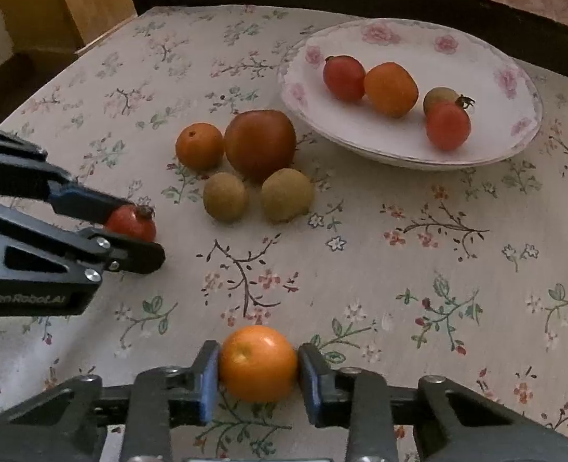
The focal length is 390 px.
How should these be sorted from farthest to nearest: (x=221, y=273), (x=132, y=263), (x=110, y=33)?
(x=110, y=33) → (x=221, y=273) → (x=132, y=263)

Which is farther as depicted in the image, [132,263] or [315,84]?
[315,84]

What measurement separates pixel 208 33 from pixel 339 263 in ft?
1.03

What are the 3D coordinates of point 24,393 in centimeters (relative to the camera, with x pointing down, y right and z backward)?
(8.8, -14.4, -16.6)

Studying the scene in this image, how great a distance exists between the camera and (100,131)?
0.29 m

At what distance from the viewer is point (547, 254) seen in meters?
0.18

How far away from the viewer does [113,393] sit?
8.6cm

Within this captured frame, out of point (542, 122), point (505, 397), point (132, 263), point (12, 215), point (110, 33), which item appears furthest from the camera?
point (110, 33)

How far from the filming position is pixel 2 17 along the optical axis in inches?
32.46

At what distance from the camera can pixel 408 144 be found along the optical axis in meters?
0.23

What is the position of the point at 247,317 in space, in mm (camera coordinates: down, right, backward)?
(42, -17, -186)

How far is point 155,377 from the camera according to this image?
3.56 inches

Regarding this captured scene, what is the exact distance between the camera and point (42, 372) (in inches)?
6.83

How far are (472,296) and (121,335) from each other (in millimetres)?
182

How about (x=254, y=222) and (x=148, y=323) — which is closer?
(x=148, y=323)

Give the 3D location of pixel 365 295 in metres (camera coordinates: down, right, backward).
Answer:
(0.031, 0.040, -0.184)

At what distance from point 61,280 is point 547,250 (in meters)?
0.24

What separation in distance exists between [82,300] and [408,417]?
0.12 m

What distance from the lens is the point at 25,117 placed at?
0.33 metres

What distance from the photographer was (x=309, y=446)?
0.477 feet

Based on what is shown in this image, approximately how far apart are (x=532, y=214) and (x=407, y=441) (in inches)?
5.96

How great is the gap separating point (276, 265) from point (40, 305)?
0.12 metres

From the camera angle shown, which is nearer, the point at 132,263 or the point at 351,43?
the point at 132,263
